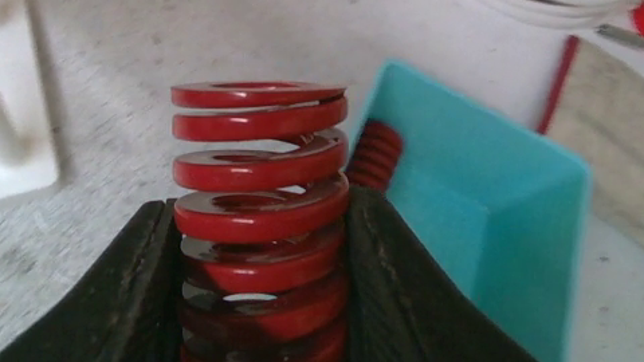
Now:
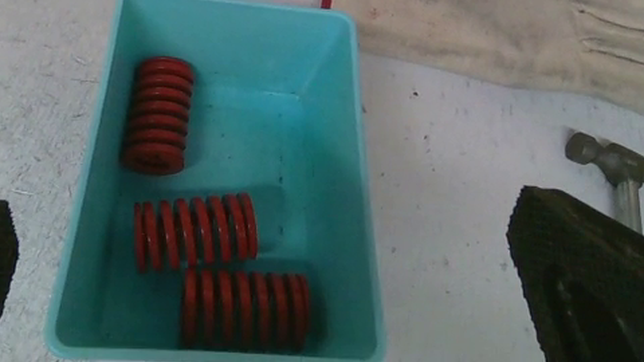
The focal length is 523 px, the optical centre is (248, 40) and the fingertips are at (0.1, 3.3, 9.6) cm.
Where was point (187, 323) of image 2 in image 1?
out of view
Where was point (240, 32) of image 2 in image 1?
[468, 134]
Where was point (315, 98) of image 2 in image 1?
[512, 222]
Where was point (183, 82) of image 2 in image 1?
[394, 154]
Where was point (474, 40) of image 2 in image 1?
out of view
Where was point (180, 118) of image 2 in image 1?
[383, 186]
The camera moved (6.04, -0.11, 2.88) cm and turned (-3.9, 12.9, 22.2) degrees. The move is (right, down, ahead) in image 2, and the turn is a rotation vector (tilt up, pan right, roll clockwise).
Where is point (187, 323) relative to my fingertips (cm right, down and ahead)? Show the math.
Same point in image 1: out of view, so can't triangulate
Estimated depth ≈ 19.3 cm
Right of the camera ≈ -2.3 cm
Down from the camera ≈ 10.6 cm
Offset = (right, down, depth) - fingertips = (-2.3, 10.6, 19.3) - (0.1, 3.3, 9.6) = (-2.4, 7.3, 9.7) cm
Is that point where the fingertips would close? no
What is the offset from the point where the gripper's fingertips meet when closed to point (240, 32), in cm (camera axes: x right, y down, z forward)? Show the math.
Same point in image 1: (468, 134)
Lens distortion: small
Corrected for the turn = (468, 134) rotated by (3.9, -12.9, -22.2) degrees = (352, 32)
Disparity in x = 352 - 240 = 112 px
Pixels from centre = 352 - 248 = 104 px
Depth = (focal length · move right - pixels from centre · move ahead) / disparity = (523 · 6.04 - 104 · 2.88) / 112 = (3158.92 - 299.52) / 112 = 2859.4 / 112 = 25.5 cm
Right of the camera = (x - centre x) · depth / focal length = (240 - 248) · 25.5 / 523 = -0.4 cm
Down from the camera = (y - centre y) · depth / focal length = (32 - 40) · 25.5 / 523 = -0.4 cm
Offset = (right, down, depth) - fingertips = (-0.4, -0.4, 25.5) - (0.1, 3.3, 9.6) = (-0.5, -3.7, 15.9) cm
Is that point where the fingertips would close? no
